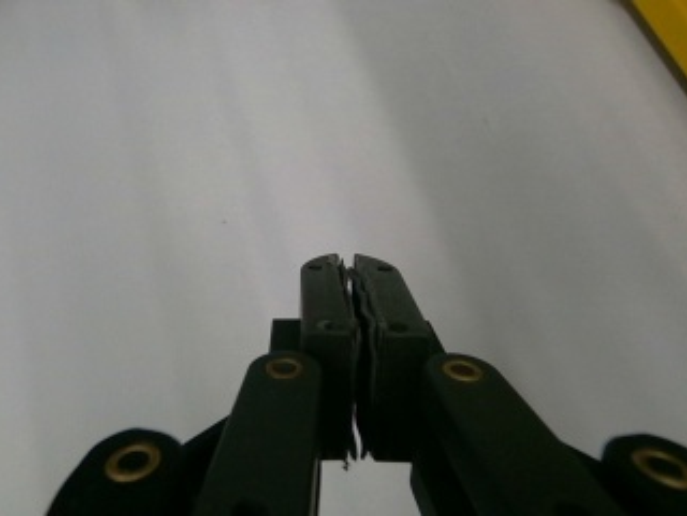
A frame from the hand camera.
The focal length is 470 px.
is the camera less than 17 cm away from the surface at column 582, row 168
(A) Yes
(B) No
B
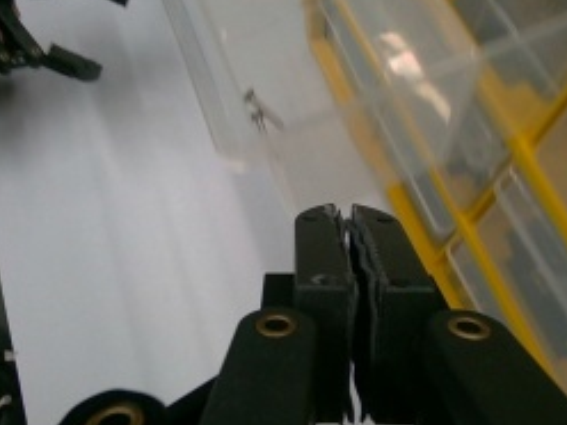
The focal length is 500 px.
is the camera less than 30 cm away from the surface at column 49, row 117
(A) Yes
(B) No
B
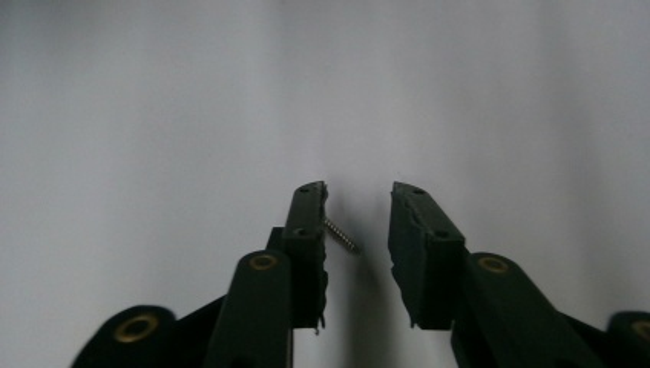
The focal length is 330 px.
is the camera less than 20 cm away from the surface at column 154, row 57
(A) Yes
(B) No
A
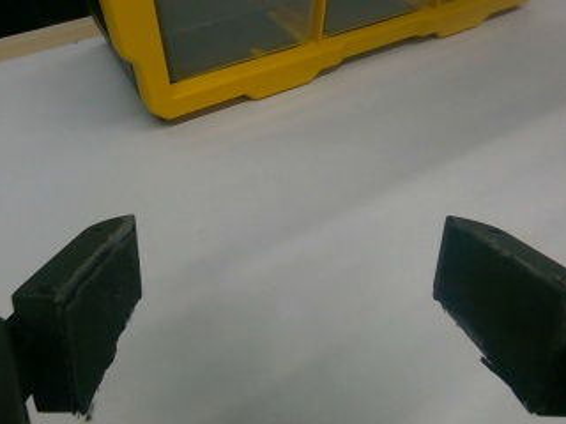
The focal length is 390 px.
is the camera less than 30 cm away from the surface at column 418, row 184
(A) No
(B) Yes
B
